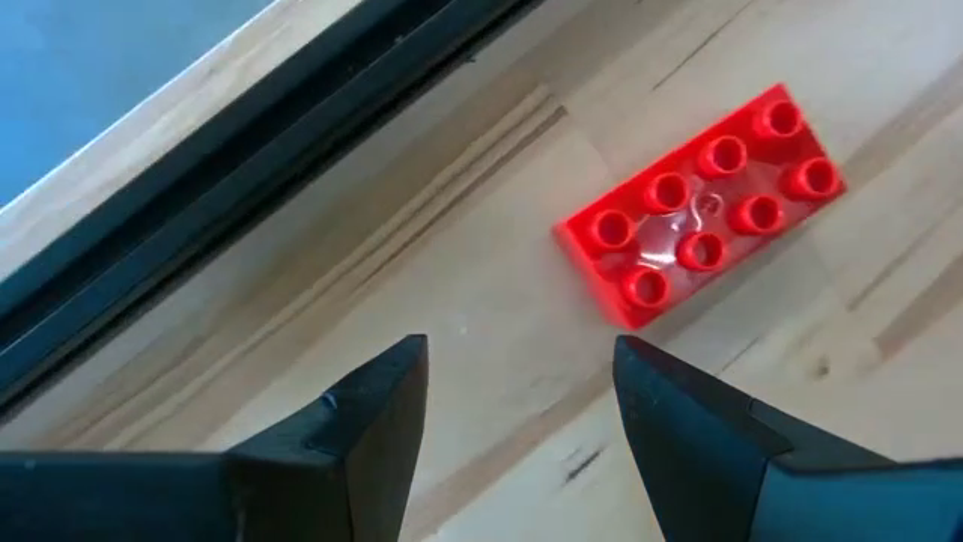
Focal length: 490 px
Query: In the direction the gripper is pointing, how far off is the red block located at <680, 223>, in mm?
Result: 14 mm
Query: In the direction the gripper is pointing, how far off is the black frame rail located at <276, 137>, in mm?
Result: 21 mm
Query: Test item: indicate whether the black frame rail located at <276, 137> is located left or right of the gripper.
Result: left
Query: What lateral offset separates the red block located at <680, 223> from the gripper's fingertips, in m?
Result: 0.036 m to the right
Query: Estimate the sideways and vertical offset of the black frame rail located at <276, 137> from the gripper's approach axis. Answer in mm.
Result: 59 mm to the left, then 47 mm up
